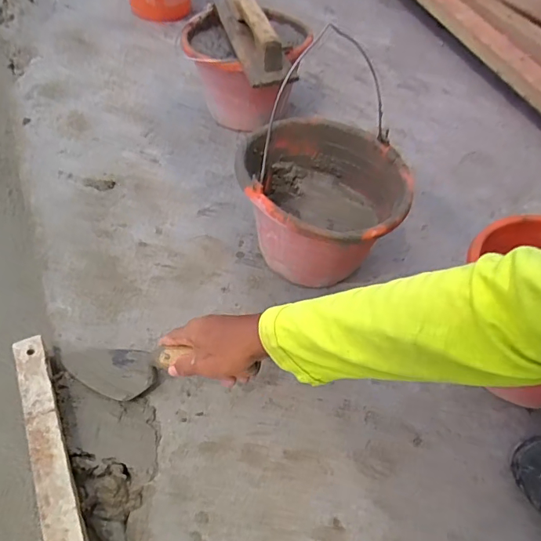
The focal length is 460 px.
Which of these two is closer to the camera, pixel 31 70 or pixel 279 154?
pixel 279 154

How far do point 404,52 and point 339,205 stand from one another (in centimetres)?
74.0

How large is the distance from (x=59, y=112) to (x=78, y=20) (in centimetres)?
45.5

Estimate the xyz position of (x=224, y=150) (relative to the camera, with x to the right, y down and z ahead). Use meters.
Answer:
(-0.090, -0.229, 0.929)

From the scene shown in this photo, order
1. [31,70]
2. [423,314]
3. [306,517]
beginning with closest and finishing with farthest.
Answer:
[423,314], [306,517], [31,70]

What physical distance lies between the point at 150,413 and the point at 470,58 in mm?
1181

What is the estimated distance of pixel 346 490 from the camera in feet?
1.66

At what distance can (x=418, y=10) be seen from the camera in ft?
4.54

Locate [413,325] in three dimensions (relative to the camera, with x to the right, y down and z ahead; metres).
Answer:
(0.107, 0.043, 0.341)

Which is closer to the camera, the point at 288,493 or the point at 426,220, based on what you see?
the point at 288,493

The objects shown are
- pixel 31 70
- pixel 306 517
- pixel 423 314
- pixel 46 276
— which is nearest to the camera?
pixel 423 314

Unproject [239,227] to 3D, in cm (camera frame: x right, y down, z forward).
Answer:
(-5.2, -6.7, 78.8)

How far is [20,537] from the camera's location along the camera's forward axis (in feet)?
1.54

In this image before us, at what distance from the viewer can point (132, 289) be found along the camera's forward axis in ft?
2.22

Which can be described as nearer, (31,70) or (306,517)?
(306,517)

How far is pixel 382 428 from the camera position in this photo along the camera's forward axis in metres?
0.56

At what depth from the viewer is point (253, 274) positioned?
718 millimetres

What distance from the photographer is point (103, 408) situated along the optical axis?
545 millimetres

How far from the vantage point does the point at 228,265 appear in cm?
72.7

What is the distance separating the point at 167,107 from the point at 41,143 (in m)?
0.28

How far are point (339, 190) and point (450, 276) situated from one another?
16.55 inches

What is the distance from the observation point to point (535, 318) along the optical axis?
10.66 inches

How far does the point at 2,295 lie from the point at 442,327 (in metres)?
0.63
